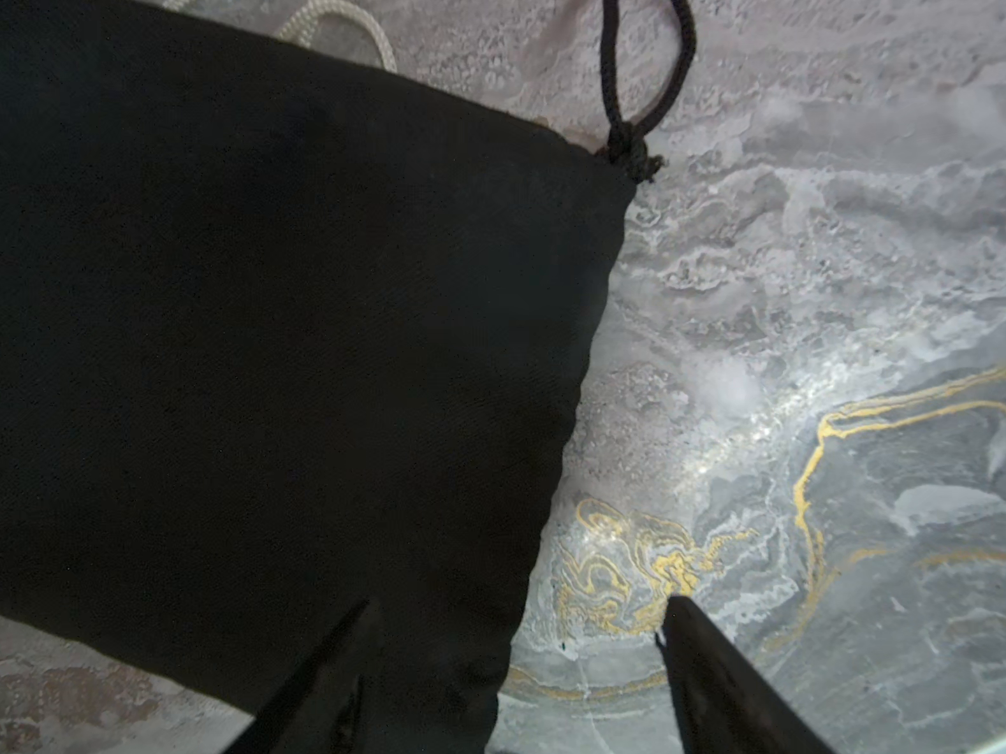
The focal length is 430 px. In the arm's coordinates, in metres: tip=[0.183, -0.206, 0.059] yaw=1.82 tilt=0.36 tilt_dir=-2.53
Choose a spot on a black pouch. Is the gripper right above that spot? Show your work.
Black pouch: pixel (248, 331)
Going straight down, the gripper lands at: (541, 529)
Gap right in the picture ≈ -0.083 m
Gap up in the picture ≈ 0.058 m
Picture right, in the arm's axes = (cos(yaw), sin(yaw)) = (cos(1.82), sin(1.82)) = (-0.247, 0.969)
Picture up, in the arm's axes = (-sin(yaw), cos(yaw)) = (-0.969, -0.247)
Move = gap right · picture right + gap up · picture up = -0.083 · (-0.247, 0.969) + 0.058 · (-0.969, -0.247) = (-0.036, -0.095) m
Goal = tip + move = (0.183, -0.206) + (-0.036, -0.095) = (0.147, -0.301) m
Length of the move = √((-0.036)² + (-0.095)²) = 0.102 m
Lined up (within 0.02 m)? 0.102 ≥ 0.02, so no
